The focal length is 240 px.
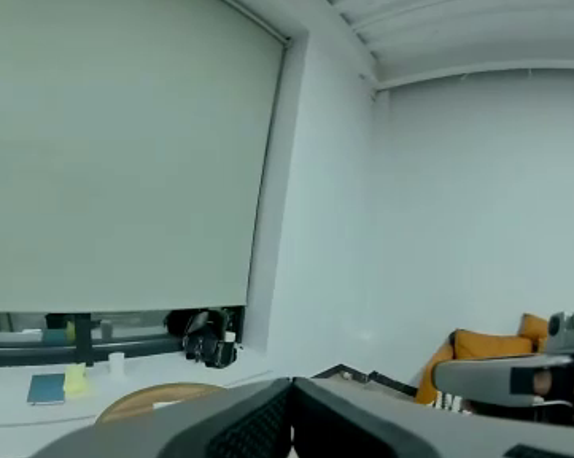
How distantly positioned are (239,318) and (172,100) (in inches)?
52.14

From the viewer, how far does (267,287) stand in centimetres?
137.3

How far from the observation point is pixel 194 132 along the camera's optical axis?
1.21 meters

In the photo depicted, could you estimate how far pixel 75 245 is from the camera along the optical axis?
0.83 meters

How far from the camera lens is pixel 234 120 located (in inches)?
54.13

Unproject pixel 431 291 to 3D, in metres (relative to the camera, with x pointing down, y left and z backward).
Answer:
(0.459, -1.115, -1.635)

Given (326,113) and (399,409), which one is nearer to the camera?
(399,409)

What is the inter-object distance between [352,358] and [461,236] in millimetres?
1371

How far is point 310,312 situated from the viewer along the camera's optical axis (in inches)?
62.14

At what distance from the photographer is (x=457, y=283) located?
152.2cm

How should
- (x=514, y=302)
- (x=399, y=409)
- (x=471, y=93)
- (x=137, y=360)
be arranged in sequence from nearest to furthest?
(x=399, y=409) < (x=137, y=360) < (x=514, y=302) < (x=471, y=93)

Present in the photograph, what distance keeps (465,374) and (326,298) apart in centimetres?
161.9

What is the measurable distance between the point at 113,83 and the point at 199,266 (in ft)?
3.26

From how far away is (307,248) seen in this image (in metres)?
1.53

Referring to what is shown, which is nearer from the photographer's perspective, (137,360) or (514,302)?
(137,360)

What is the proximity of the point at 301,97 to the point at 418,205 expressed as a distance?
3.980ft

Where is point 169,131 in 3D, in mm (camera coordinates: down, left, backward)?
(-497, 579, -1115)

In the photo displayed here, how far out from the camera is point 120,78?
92.6cm

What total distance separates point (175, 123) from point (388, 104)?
1.91m

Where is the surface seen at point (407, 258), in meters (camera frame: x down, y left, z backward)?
(0.220, -0.975, -1.807)

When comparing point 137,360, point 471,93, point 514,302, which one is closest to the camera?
point 137,360

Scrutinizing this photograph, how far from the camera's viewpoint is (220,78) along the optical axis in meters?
1.29

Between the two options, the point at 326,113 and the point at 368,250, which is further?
the point at 368,250
